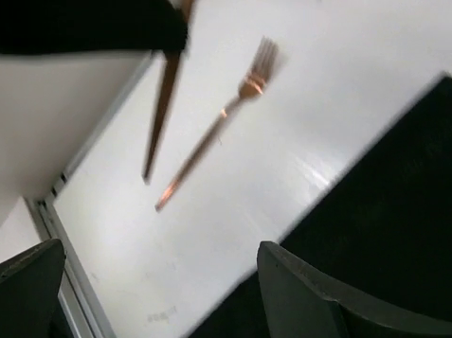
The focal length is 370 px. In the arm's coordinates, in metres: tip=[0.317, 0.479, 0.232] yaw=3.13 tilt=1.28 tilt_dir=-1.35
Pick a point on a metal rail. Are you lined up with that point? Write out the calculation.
Metal rail: pixel (89, 328)
Spot straight below the gripper: (323, 288)
Error right in the picture ≈ -0.297 m
Error up in the picture ≈ -0.030 m
Picture right, in the arm's axes = (cos(yaw), sin(yaw)) = (cos(3.13), sin(3.13)) = (-1.000, 0.012)
Picture up, in the arm's axes = (-sin(yaw), cos(yaw)) = (-0.012, -1.000)
Move = error right × picture right + error up × picture up = -0.297 × (-1.000, 0.012) + (-0.030) × (-0.012, -1.000) = (0.297, 0.026) m
New position = tip + move = (0.317, 0.479) + (0.297, 0.026) = (0.614, 0.505) m
Length of the move = √(0.297² + 0.026²) = 0.298 m
Lined up (within 0.02 m)? 0.298 ≥ 0.02, so no
